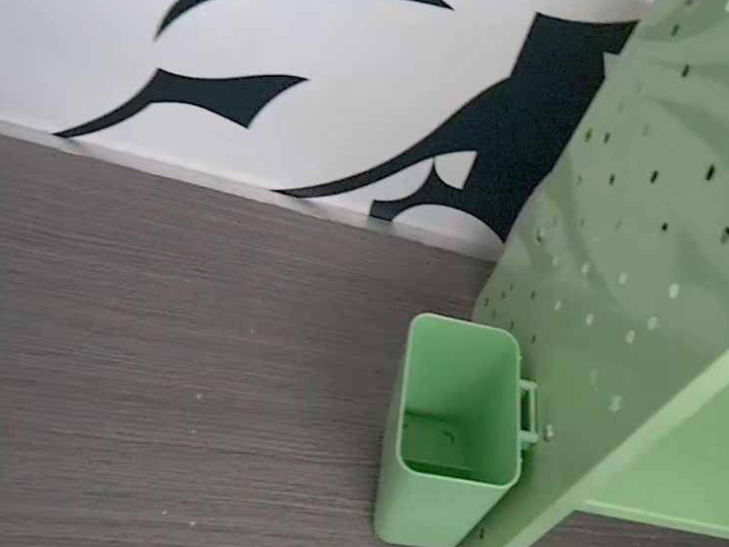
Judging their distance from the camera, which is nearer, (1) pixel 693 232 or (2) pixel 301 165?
(1) pixel 693 232

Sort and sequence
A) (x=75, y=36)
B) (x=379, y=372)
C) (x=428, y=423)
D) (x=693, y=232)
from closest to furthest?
(x=693, y=232) < (x=428, y=423) < (x=379, y=372) < (x=75, y=36)

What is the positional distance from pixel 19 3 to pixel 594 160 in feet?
1.20

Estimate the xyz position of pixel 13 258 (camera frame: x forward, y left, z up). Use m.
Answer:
(0.450, 0.201, 0.004)

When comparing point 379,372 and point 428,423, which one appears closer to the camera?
point 428,423

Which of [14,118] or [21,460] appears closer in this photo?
[21,460]

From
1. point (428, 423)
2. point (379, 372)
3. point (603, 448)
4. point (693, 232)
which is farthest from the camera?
point (379, 372)

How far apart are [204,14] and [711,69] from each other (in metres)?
0.33

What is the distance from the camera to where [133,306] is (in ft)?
1.47

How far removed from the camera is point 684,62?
0.28 m

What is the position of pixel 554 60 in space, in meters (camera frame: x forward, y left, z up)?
(0.469, -0.137, 0.139)

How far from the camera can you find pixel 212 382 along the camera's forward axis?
0.43 metres

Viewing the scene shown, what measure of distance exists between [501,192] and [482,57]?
0.11 metres

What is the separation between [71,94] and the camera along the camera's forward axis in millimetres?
523

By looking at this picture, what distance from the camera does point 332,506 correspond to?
0.39m

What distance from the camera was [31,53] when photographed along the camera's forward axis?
1.654 feet

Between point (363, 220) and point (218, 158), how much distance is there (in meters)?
0.12

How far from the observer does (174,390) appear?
0.42m

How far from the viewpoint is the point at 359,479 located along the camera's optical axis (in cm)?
40.7

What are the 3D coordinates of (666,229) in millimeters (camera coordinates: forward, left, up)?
(254, -123, 17)

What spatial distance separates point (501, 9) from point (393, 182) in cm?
15.4

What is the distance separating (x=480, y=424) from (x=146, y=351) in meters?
0.20

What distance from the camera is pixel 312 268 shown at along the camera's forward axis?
49.8 centimetres
